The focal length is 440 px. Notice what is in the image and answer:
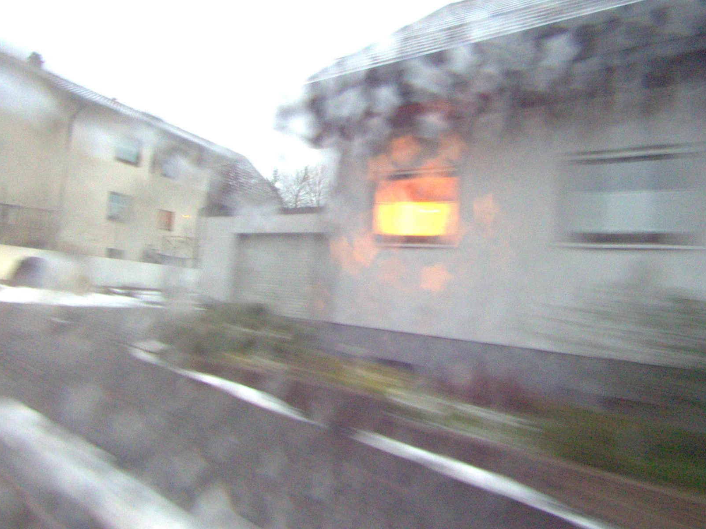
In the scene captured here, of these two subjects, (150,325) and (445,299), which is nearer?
(445,299)

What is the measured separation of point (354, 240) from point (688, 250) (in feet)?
13.5

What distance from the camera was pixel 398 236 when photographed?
20.8 ft

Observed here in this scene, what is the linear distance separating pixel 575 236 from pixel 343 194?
337 centimetres

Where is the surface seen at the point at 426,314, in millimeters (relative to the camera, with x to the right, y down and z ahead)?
(986, 641, 5738)

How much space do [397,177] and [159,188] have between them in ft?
71.6

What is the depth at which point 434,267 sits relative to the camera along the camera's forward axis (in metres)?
5.75

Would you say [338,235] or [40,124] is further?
[40,124]

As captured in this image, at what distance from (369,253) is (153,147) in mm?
20233

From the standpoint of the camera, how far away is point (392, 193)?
22.6 ft

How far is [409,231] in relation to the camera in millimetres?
6169

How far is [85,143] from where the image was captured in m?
20.3

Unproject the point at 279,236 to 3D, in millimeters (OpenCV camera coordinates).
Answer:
(-1952, -728, 11908)

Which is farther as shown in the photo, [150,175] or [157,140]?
[157,140]

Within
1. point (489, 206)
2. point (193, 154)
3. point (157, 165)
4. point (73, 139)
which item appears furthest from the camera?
point (193, 154)

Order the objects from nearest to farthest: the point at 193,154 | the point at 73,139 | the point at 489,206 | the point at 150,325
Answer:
the point at 489,206 < the point at 150,325 < the point at 73,139 < the point at 193,154

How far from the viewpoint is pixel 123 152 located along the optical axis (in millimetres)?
21786

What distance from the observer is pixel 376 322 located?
6.16m

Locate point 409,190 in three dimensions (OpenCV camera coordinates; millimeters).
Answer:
(992, -1233, 7562)

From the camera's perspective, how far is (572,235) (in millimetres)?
4817

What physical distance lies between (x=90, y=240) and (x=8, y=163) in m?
4.19

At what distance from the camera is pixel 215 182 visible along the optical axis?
2866 cm

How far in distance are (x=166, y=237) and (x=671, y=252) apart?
2515 centimetres
